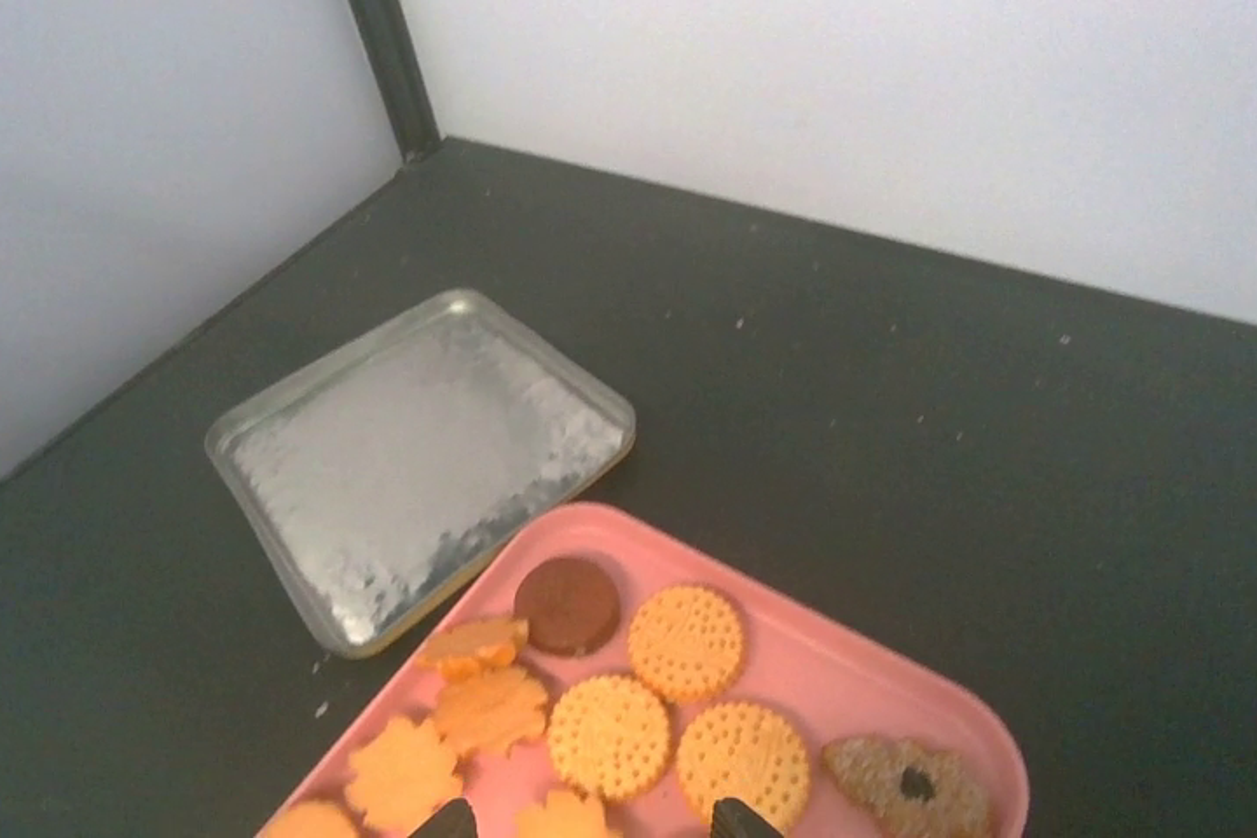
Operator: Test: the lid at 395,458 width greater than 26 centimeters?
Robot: no
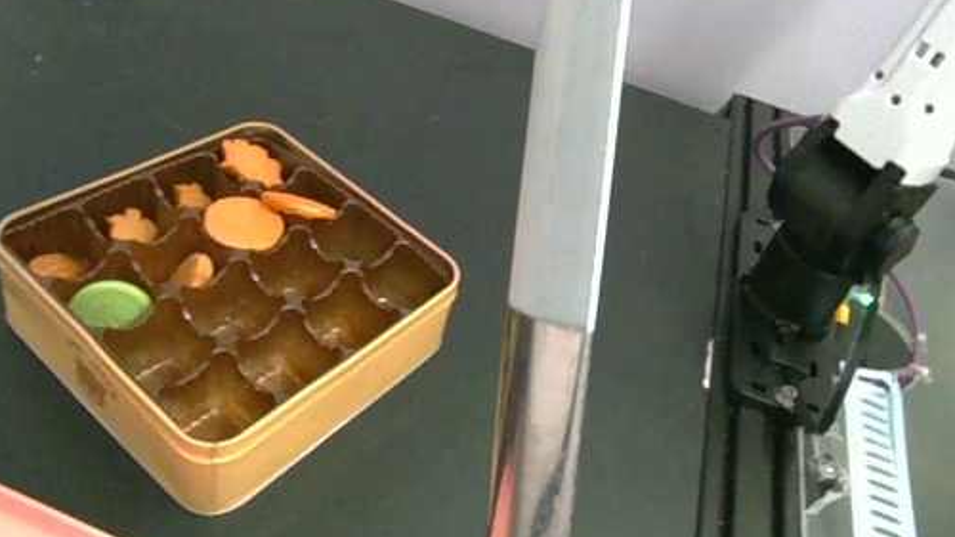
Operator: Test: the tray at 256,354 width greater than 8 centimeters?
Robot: yes
